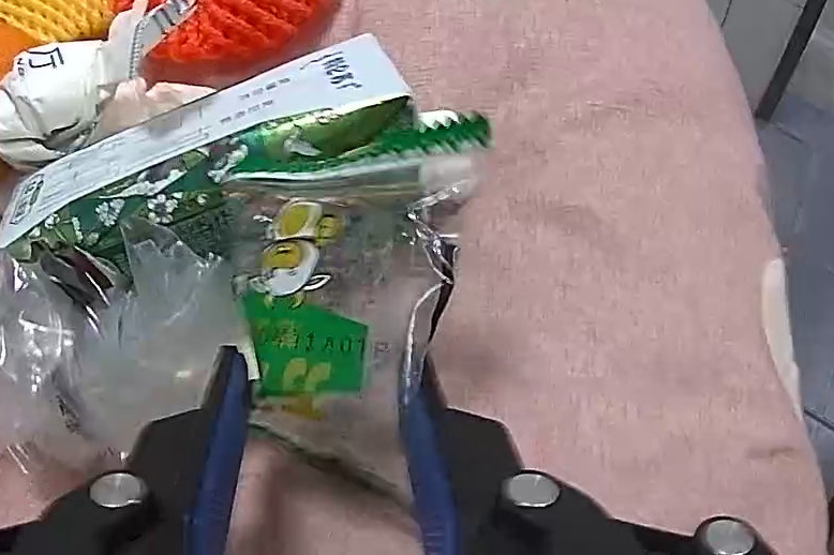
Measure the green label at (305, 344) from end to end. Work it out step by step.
Real size ≈ 1.9 cm
Opposite edges: (253, 344), (366, 344)
Apparent size = 366 − 253 = 113 px
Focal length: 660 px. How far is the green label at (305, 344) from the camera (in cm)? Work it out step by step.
Distance from the camera = focal length × real size ÷ apparent size = 660 × 1.9 ÷ 113 = 11.1 cm
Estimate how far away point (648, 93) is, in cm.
19.1
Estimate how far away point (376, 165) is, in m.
0.144
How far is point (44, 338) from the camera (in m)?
0.123
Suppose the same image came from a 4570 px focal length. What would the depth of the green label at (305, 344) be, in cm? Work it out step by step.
Distance from the camera = focal length × real size ÷ apparent size = 4570 × 1.9 ÷ 113 = 76.8 cm
